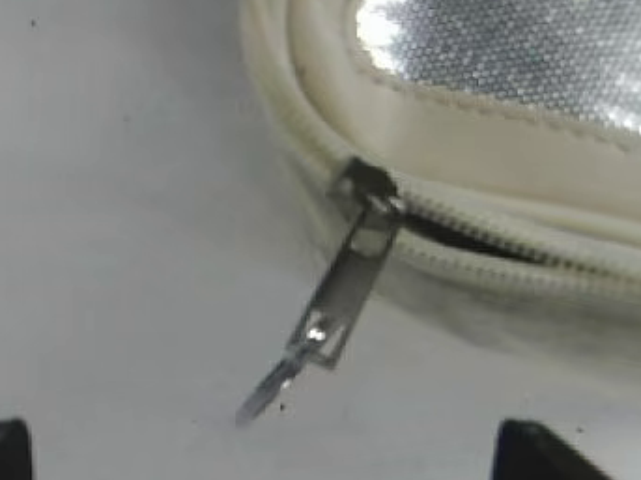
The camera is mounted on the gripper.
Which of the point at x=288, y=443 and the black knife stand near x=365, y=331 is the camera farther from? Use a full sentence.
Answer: I don't see a black knife stand.
Where in the image do you see the zipper, and how far from the camera (in m)?
Answer: x=572, y=258, 0.134 m
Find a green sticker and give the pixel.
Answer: I can't tell, because I don't see any green sticker.
